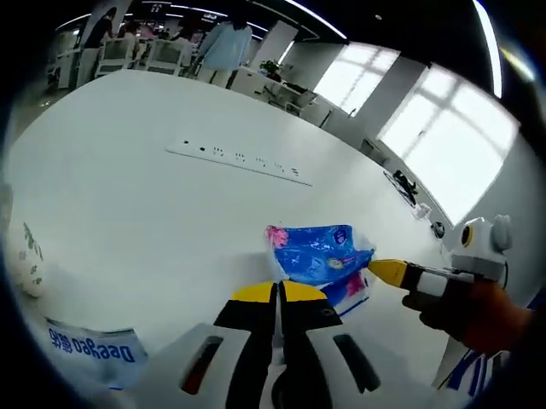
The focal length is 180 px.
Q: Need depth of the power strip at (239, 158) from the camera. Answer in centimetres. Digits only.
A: 31.5
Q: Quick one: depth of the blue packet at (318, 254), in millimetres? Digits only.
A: 156
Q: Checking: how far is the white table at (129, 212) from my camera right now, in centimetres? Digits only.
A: 14.3
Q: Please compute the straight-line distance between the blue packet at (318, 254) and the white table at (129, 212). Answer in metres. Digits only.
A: 0.199
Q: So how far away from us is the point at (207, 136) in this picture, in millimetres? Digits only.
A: 316
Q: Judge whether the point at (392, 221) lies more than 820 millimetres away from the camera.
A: No.
